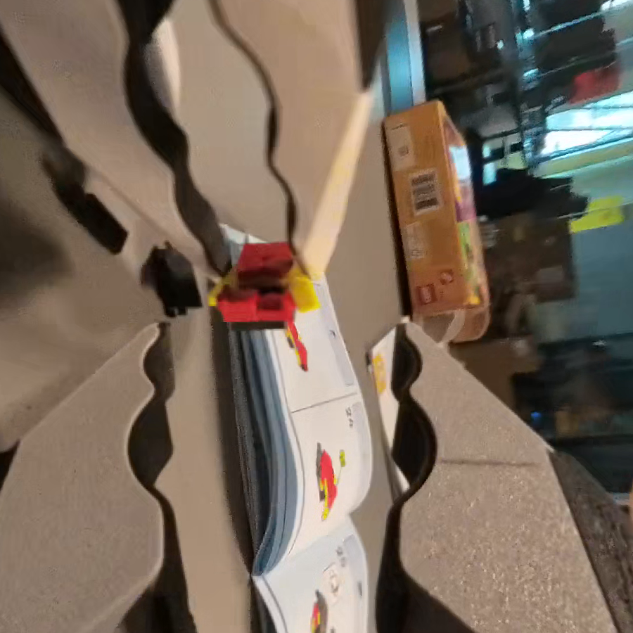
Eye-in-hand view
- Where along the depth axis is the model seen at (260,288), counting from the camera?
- Approximately 0.171 m.
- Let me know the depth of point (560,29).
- Approximately 4.371 m.
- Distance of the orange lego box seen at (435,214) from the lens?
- Approximately 0.456 m.
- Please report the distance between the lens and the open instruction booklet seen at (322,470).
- Approximately 0.223 m.
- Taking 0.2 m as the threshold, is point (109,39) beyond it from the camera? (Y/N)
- N.
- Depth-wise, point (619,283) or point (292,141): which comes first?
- Point (292,141).
